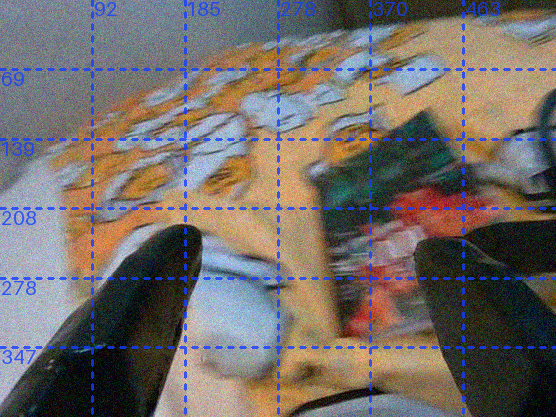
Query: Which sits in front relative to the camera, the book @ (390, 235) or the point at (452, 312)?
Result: The point at (452, 312)
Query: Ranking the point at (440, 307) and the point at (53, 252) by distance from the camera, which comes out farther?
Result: The point at (53, 252)
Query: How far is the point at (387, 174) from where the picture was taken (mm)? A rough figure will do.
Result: 333 mm
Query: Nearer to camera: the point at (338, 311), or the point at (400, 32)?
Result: The point at (338, 311)
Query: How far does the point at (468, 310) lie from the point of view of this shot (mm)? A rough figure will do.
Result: 73 mm
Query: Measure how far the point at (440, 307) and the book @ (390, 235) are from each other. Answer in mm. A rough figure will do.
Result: 203 mm
